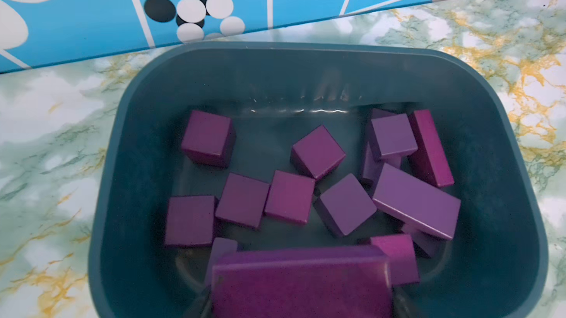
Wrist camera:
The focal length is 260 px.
Question: If the camera's view of one object were obstructed by the other after lining them up, which would be doing the obstructing, the purple block at (300, 303) or the purple bar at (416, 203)?
Answer: The purple block

Question: Switching sharp focus from the purple bar to the purple block at (300, 303), should the focus distance move nearer or farther?
Answer: Nearer

Question: Turning the picture a quarter turn counterclockwise, is the purple block at (300, 303) then below or above the purple bar?
Answer: Below

Question: Using clock directions with 12 straight ahead, is the purple bar nearer 3 o'clock or 9 o'clock for someone in front of the camera facing it?
Answer: 9 o'clock

